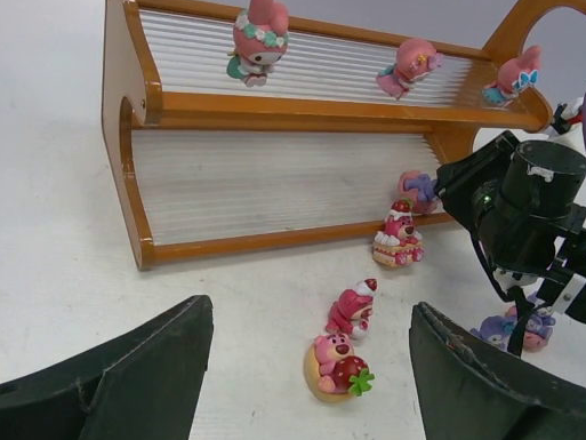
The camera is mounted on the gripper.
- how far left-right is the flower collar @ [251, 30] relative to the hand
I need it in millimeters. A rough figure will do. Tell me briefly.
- Probably 52 millimeters to the left.
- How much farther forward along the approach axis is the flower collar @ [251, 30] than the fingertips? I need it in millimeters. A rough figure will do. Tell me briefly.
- 256 millimeters more.
